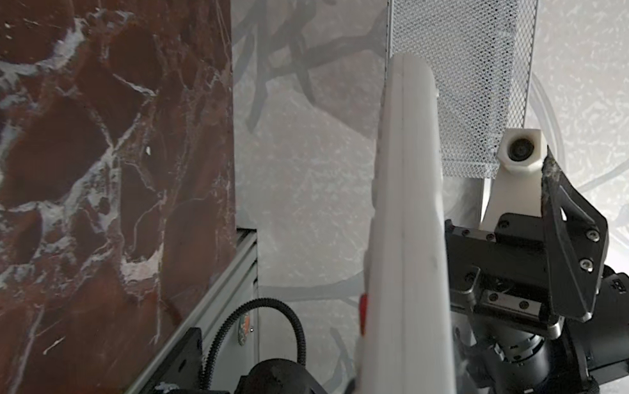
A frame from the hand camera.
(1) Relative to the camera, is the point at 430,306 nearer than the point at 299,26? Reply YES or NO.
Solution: YES.
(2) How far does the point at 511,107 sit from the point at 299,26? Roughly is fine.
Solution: 33 cm.
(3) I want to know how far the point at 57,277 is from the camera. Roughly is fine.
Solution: 32 cm.
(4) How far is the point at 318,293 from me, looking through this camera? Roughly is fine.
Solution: 74 cm.
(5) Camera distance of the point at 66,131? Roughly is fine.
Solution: 32 cm.
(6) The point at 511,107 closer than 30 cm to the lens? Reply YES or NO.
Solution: NO.
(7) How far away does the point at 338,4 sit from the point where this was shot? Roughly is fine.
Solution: 61 cm.
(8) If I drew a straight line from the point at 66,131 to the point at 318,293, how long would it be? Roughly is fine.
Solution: 49 cm.
